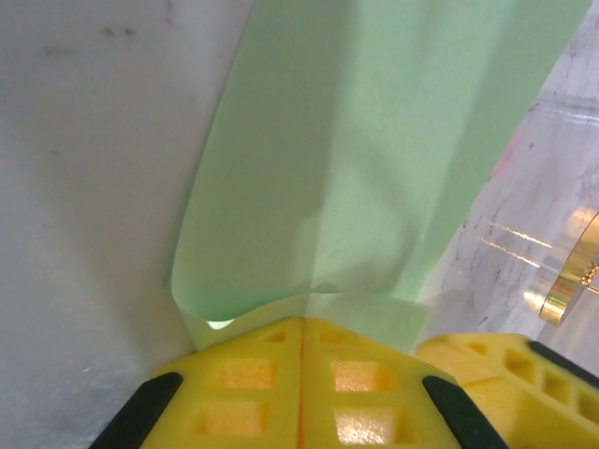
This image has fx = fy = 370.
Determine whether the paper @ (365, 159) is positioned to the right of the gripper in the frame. yep
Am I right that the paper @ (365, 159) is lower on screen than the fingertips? nope
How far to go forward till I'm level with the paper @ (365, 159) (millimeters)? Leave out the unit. 12
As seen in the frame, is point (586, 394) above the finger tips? nope
